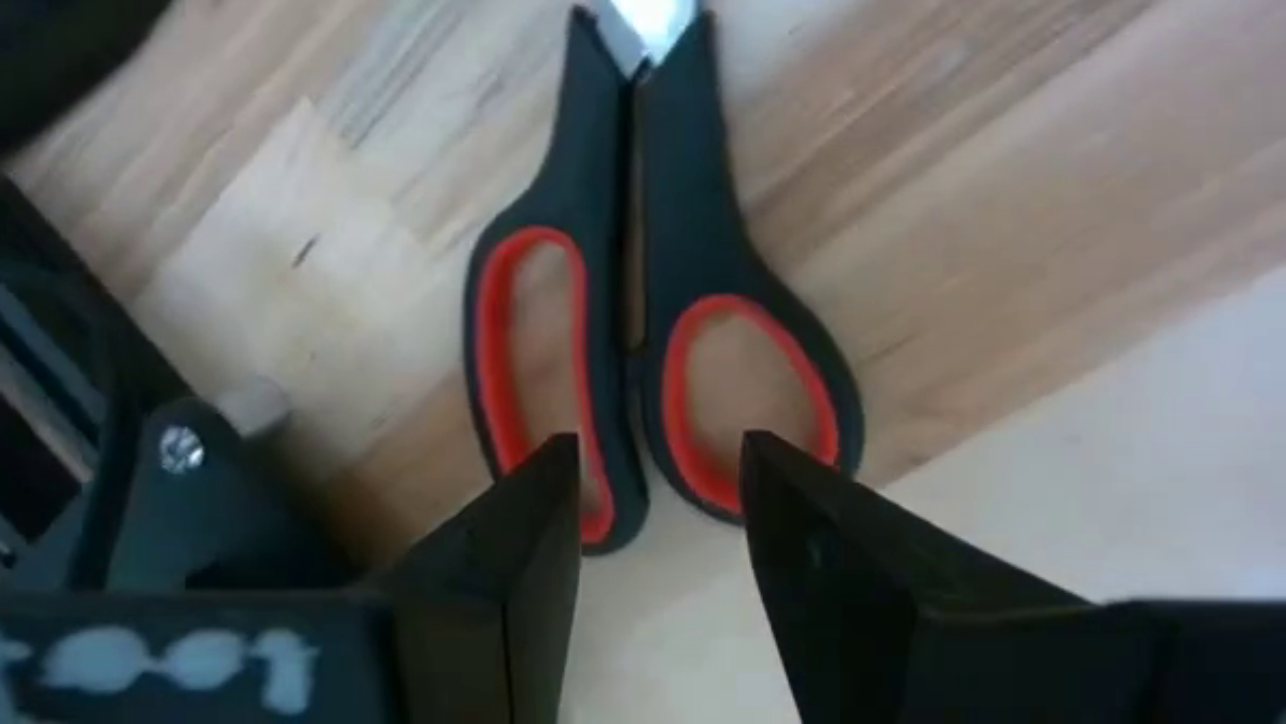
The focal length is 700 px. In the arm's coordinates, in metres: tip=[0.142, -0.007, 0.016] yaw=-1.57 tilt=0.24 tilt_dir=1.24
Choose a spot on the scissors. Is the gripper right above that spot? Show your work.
Scissors: at (649, 302)
Spot straight below the gripper: (686, 412)
Gap right in the image ≈ -0.008 m
Gap up in the image ≈ 0.021 m
Image right, in the arm's axes = (cos(yaw), sin(yaw)) = (cos(-1.57), sin(-1.57)) = (0.001, -1.000)
Image up, in the arm's axes = (-sin(yaw), cos(yaw)) = (1.000, 0.001)
Move = gap right × image right + gap up × image up = -0.008 × (0.001, -1.000) + 0.021 × (1.000, 0.001) = (0.021, 0.008) m
New position = tip + move = (0.142, -0.007) + (0.021, 0.008) = (0.163, 0.001) m
Distance to move = √(0.021² + 0.008²) = 0.022 m
Lined up (within 0.02 m)? 0.022 ≥ 0.02, so no
